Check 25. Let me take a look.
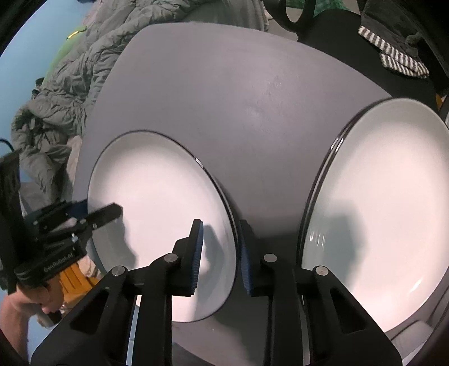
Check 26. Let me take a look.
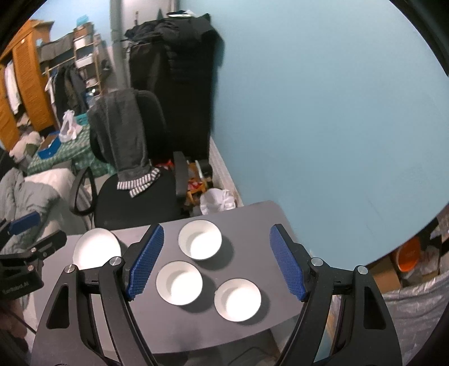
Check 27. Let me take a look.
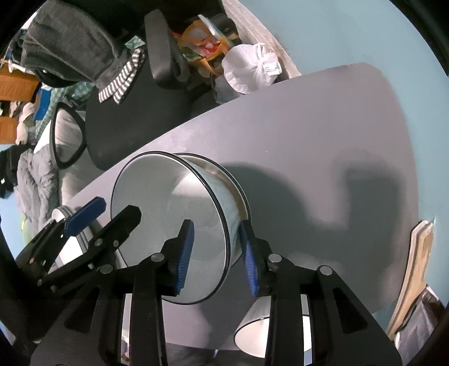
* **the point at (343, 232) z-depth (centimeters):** 15.4
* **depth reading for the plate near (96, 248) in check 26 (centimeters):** 39.7
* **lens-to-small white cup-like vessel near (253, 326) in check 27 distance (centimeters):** 13.0
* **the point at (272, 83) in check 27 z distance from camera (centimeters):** 49.1
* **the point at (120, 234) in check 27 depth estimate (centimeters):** 10.5
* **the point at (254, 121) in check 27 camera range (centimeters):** 17.0
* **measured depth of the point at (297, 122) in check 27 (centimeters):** 15.8
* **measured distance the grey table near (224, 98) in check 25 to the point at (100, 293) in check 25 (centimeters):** 14.8
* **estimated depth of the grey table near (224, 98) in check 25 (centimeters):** 12.7
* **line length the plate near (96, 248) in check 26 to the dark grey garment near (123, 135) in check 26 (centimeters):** 57.2
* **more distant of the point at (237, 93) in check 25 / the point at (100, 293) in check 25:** point at (237, 93) in check 25
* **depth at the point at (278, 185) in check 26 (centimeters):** 55.2
